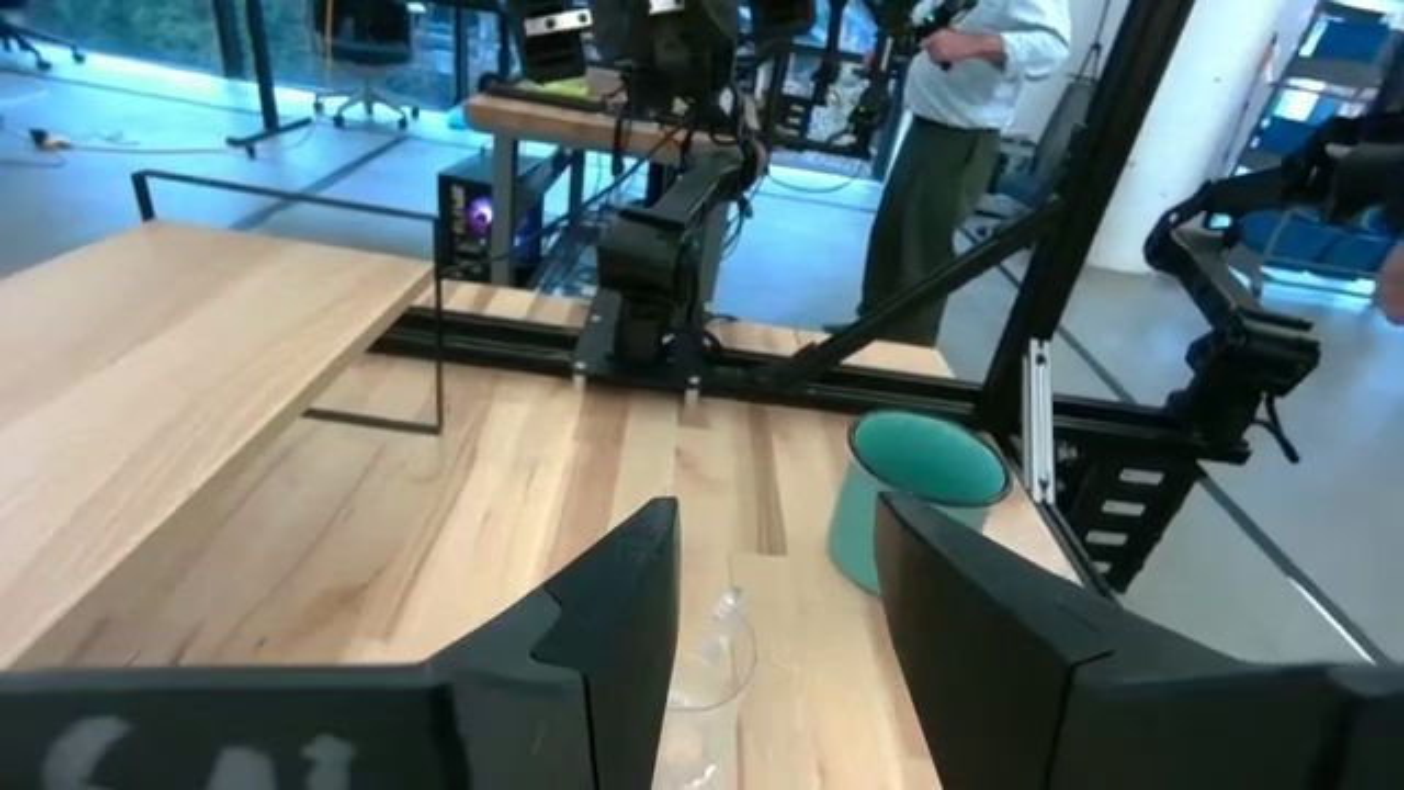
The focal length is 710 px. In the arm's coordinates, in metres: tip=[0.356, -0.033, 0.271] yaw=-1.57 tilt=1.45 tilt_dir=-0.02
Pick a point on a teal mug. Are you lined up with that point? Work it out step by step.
Teal mug: pixel (918, 457)
Going straight down, the gripper lands: below the picture
Offset right in the picture: about 0.174 m
Offset up in the picture: about 0.359 m
Picture right, in the arm's axes = (cos(yaw), sin(yaw)) = (cos(-1.57), sin(-1.57)) = (0.001, -1.000)
Picture up, in the arm's axes = (-sin(yaw), cos(yaw)) = (1.000, 0.001)
Move = offset right * picture right + offset up * picture up = 0.174 * (0.001, -1.000) + 0.359 * (1.000, 0.001) = (0.359, -0.174) m
Target = tip + move = (0.356, -0.033) + (0.359, -0.174) = (0.715, -0.207) m
Distance to move = sqrt(0.359^2 + (-0.174)^2) = 0.399 m
Lined up (within 0.02 m)? 0.399 >= 0.02, so no
